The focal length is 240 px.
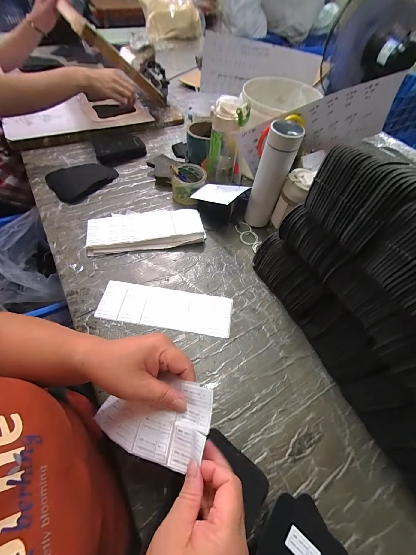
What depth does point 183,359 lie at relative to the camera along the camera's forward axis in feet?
0.845

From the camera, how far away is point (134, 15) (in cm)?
158.8

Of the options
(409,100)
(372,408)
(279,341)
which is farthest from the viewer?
(409,100)

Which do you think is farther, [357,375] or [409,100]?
[409,100]

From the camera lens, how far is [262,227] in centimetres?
61.6

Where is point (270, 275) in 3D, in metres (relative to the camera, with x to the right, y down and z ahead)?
(0.129, -0.004, 0.493)

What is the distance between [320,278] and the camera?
1.266 ft

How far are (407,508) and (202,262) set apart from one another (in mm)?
500

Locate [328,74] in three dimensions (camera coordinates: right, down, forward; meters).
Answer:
(0.528, -0.888, 1.043)

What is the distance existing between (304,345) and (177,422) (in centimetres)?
29.1

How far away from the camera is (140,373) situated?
0.243 metres

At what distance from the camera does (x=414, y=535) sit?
1.020 ft

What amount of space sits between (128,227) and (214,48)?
51.7 centimetres

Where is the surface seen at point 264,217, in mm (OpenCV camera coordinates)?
(141, -150, 596)

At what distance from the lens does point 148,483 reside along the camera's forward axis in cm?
31.5

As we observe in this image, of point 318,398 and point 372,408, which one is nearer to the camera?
point 372,408

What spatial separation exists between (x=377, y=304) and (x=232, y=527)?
286 mm

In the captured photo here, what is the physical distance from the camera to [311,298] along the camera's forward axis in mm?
421

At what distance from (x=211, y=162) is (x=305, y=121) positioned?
0.250 metres

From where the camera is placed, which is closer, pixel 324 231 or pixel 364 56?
pixel 324 231

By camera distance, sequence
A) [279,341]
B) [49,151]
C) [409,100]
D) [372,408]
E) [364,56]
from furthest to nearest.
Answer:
1. [409,100]
2. [364,56]
3. [49,151]
4. [279,341]
5. [372,408]

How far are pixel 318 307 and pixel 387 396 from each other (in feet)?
0.494

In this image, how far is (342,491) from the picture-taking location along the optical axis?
332 millimetres
